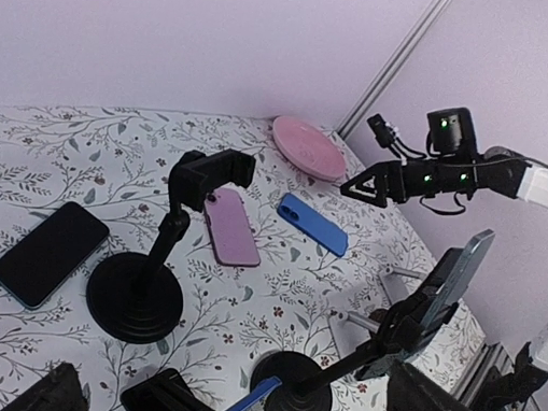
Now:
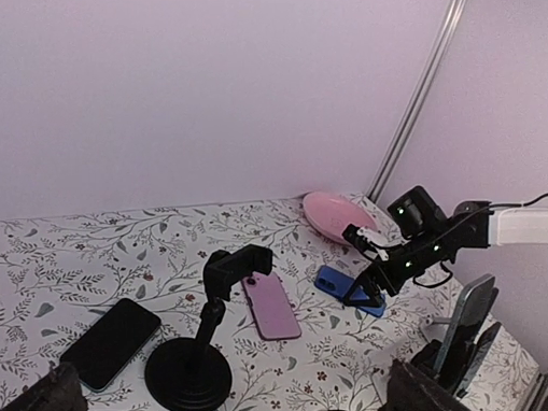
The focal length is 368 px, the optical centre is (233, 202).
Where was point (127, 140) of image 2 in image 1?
[96, 27]
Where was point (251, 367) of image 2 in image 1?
[204, 293]
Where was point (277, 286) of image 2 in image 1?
[238, 207]
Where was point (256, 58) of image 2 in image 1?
out of view
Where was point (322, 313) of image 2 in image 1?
[283, 243]
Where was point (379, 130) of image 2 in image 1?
[363, 67]
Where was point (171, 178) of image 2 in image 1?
[138, 75]
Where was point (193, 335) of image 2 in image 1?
[144, 250]
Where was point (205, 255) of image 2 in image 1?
[164, 163]
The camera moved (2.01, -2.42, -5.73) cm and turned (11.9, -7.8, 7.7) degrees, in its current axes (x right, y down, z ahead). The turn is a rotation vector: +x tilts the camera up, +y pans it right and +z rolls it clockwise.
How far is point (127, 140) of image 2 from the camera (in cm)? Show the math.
Match in image 1: (96, 27)
Lens distortion: too large to triangulate
Estimated depth ≈ 60.4 cm
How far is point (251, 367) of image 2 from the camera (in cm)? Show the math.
Match in image 1: (204, 293)
Lens distortion: too large to triangulate
Estimated depth ≈ 47.5 cm
